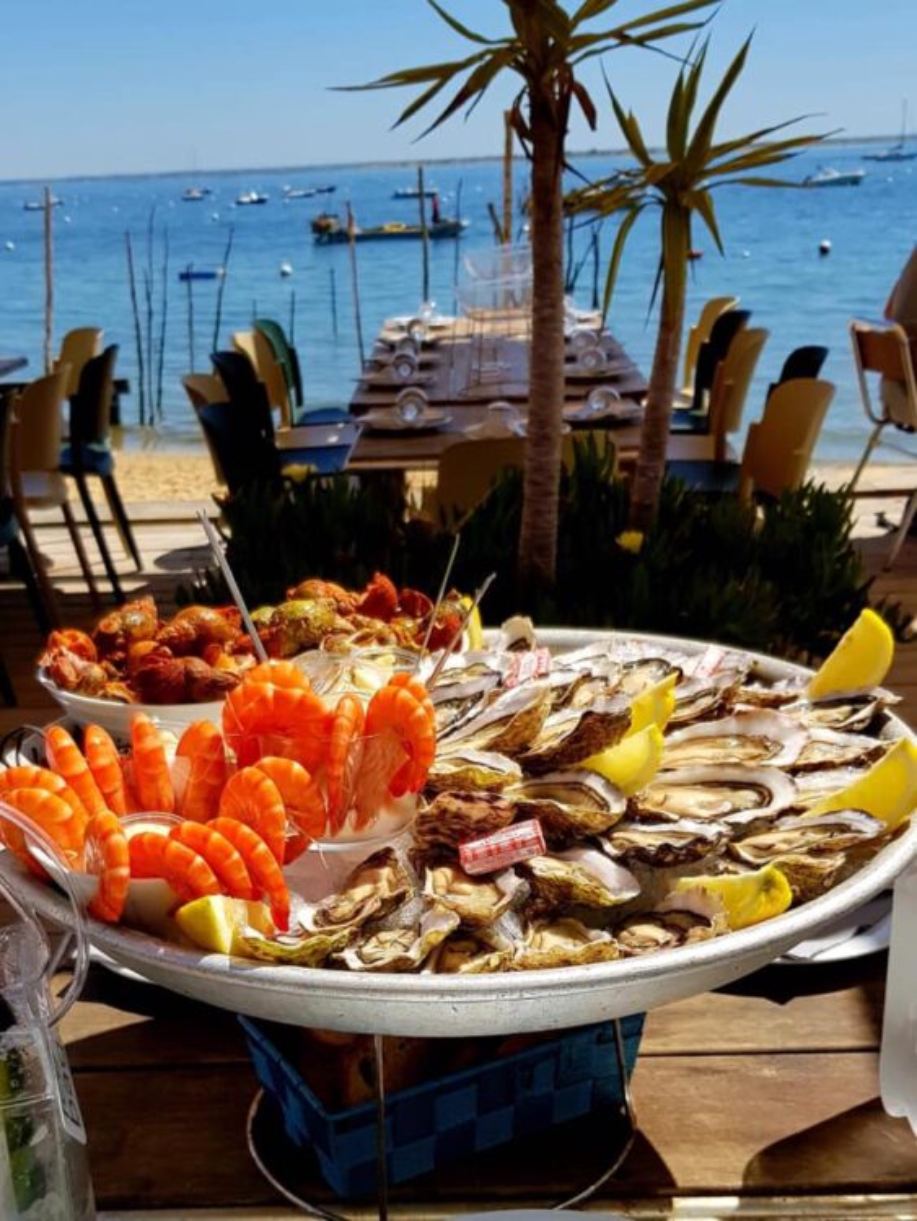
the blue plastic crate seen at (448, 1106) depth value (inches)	45
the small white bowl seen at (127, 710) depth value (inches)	50
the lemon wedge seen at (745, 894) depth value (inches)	39
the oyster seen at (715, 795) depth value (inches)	43
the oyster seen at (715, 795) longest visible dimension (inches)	4
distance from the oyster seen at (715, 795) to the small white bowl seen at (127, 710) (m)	0.41
